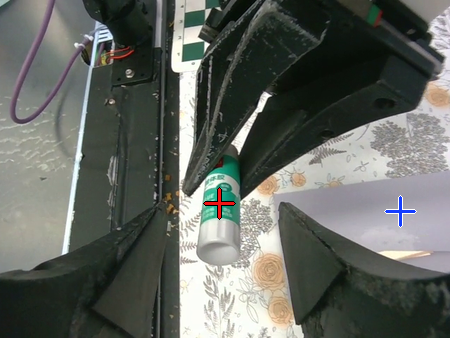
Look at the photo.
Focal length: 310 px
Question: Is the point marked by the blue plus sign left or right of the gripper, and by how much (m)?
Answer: Roughly 0.20 meters right.

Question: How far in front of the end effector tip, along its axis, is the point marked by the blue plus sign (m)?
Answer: 0.10 meters ahead.

